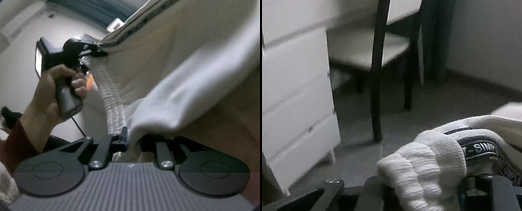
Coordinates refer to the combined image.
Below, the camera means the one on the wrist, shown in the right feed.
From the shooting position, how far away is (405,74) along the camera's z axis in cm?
145.3

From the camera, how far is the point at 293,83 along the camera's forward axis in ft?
2.71

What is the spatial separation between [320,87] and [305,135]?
0.622 feet

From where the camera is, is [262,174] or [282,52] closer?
[282,52]

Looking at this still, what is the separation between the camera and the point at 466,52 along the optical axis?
1.63 metres

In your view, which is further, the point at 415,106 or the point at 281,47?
the point at 415,106

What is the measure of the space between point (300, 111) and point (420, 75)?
38.47 inches

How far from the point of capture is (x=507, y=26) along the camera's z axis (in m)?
1.40

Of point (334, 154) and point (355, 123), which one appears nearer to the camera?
point (334, 154)

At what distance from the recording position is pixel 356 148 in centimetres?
126.5

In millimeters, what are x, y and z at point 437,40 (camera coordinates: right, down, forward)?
(286, -416, 1621)

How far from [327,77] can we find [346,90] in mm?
703

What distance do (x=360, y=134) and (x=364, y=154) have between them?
0.473 feet

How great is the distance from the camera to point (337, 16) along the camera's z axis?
2.924 ft

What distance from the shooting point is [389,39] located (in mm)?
1313

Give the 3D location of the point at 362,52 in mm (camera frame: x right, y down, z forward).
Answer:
(-139, -238, 1168)

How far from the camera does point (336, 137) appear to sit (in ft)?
3.62
